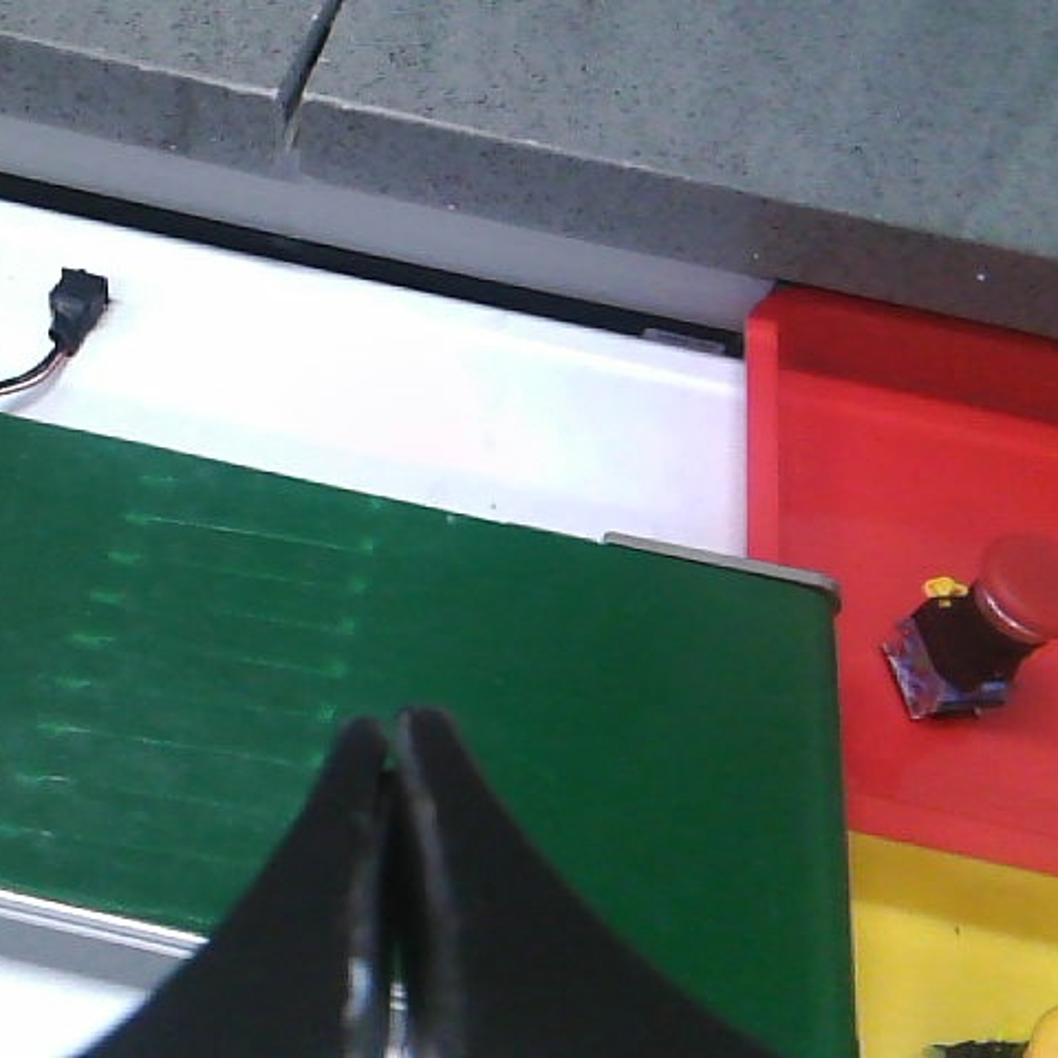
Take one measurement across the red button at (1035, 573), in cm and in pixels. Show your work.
True size ≈ 3.5 cm
Edges: (1035, 536), (1035, 638)
Size in pixels = 638 - 536 = 102 px
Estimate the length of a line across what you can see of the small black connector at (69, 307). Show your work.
True size ≈ 2.3 cm
Edges: (48, 296), (95, 321)
Size in pixels = sqrt((95 - 48)^2 + (321 - 296)^2) = 53 px
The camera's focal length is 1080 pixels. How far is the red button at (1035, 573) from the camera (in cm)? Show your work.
Depth = focal length * true size / size in pixels = 1080 * 3.5 / 102 = 37.1 cm
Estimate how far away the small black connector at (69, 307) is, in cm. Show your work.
Depth = focal length * true size / size in pixels = 1080 * 2.3 / 53 = 46.9 cm
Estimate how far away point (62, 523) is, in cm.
34.2
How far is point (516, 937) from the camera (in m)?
0.072
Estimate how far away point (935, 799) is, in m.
0.383
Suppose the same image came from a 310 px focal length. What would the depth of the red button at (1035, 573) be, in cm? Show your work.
Depth = focal length * true size / size in pixels = 310 * 3.5 / 102 = 10.6 cm
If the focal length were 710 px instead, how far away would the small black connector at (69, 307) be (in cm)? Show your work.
Depth = focal length * true size / size in pixels = 710 * 2.3 / 53 = 30.8 cm
